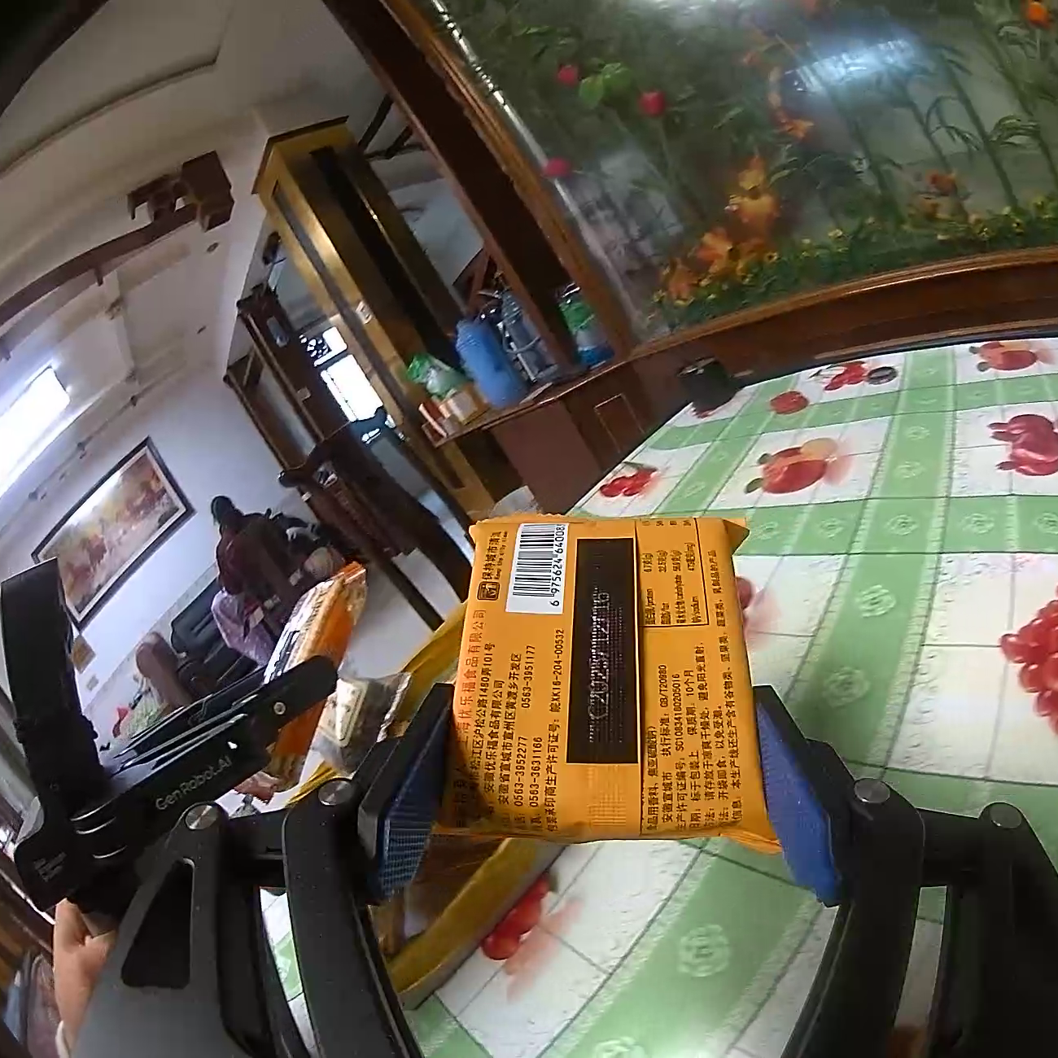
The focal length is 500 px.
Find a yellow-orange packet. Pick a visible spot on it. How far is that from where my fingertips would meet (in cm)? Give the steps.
Where the fingertips would meet: pixel (604, 698), depth ≈ 12.9 cm
Yellow-orange packet: pixel (612, 684), depth ≈ 10.4 cm
Ahead = object depth - fingertip depth = 10.4 - 12.9 = -2.5 cm
Right of the fingertips ≈ 0.1 cm
Down from the fingertips ≈ -1.0 cm
Total distance = sqrt(ahead^2 + right^2 + down^2) = sqrt((-2.5)^2 + 0.1^2 + (-1.0)^2) = 2.7 cm
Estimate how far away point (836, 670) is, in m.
0.22
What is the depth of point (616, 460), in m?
1.60
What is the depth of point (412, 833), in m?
0.07
